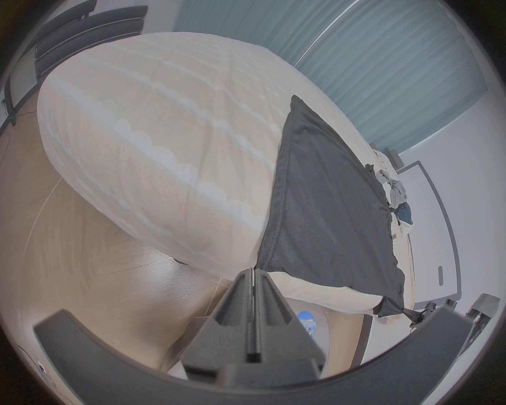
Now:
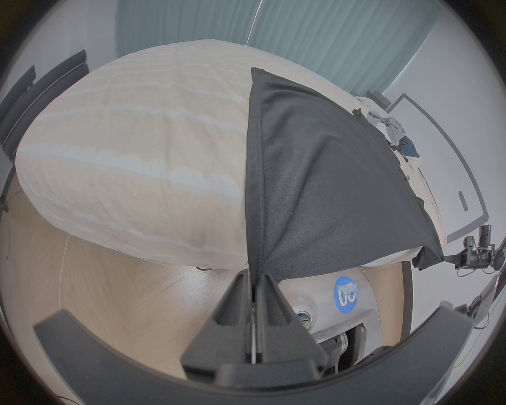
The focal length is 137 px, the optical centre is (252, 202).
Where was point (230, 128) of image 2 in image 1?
[260, 158]
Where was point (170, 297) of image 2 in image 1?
[139, 276]
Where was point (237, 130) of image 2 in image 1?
[265, 161]
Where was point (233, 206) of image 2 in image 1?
[242, 231]
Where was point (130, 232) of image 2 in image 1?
[137, 216]
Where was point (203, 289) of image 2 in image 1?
[172, 280]
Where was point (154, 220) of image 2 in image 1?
[169, 218]
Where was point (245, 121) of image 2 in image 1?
[274, 155]
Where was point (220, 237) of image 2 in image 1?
[221, 251]
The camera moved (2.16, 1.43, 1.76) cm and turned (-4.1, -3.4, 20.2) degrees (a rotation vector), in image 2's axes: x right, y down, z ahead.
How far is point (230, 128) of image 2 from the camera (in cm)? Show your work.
Match in image 1: (260, 158)
Lens distortion: too large to triangulate
Depth by eye: about 13.6 cm
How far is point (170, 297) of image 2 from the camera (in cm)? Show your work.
Match in image 1: (139, 276)
Lens distortion: too large to triangulate
Depth by eye: about 35.8 cm
